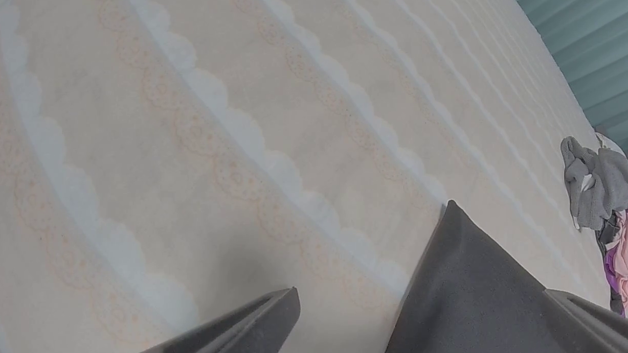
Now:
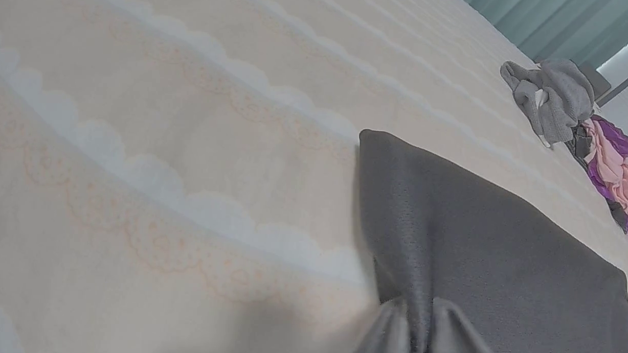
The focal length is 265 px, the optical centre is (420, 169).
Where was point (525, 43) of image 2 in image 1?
[592, 108]
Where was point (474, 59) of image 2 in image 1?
[542, 130]
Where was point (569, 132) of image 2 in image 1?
[600, 222]
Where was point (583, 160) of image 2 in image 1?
[604, 246]
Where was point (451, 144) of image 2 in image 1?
[503, 218]
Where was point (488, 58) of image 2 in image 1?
[555, 129]
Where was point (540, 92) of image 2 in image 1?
[589, 177]
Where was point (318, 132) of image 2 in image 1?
[424, 195]
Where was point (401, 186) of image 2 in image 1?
[469, 257]
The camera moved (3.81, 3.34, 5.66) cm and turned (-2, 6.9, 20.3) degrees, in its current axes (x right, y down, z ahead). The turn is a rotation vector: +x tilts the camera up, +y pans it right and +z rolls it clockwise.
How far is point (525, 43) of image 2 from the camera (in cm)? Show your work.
In image 1: (592, 108)
Lens distortion: too large to triangulate
Estimated depth ≈ 147.7 cm
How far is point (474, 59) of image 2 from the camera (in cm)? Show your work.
In image 1: (542, 130)
Lens distortion: too large to triangulate
Estimated depth ≈ 42.1 cm
